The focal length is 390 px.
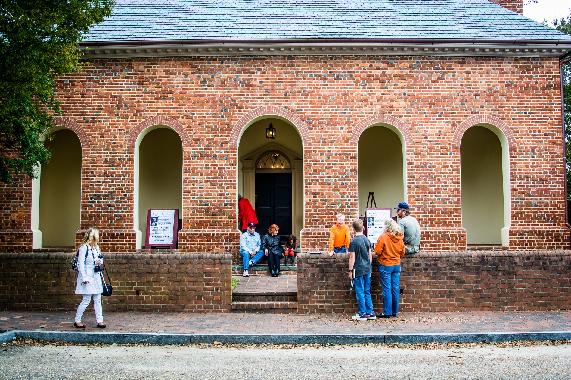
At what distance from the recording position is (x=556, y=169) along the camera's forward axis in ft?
33.8

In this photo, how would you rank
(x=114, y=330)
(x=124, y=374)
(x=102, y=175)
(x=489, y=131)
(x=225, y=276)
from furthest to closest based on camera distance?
(x=489, y=131) > (x=102, y=175) > (x=225, y=276) > (x=114, y=330) > (x=124, y=374)

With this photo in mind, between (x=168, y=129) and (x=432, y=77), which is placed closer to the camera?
(x=432, y=77)

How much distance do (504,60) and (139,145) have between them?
33.9 ft

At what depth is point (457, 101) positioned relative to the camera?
10.4 metres

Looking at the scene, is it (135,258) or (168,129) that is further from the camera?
(168,129)

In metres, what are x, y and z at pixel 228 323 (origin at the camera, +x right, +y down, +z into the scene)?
(-0.99, 2.34, 6.80)

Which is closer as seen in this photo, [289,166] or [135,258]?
[135,258]

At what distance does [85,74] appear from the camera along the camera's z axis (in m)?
10.4

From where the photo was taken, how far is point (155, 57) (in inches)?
408

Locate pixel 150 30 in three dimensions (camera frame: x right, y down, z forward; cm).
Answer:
(-370, -438, 1066)

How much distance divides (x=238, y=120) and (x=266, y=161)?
2.94 m

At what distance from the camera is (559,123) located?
1037cm

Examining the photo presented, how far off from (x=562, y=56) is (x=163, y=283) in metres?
11.8

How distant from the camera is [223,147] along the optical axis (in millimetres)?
10211

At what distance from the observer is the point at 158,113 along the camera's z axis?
1030 cm

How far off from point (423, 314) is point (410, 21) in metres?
8.10

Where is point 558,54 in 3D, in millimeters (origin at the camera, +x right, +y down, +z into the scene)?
(7319, -3643, 10438)

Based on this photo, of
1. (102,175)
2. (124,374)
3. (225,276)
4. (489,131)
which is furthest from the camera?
(489,131)

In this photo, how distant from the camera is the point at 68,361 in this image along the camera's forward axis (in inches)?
207

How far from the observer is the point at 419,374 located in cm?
469

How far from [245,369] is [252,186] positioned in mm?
8305

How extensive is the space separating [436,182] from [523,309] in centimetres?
369
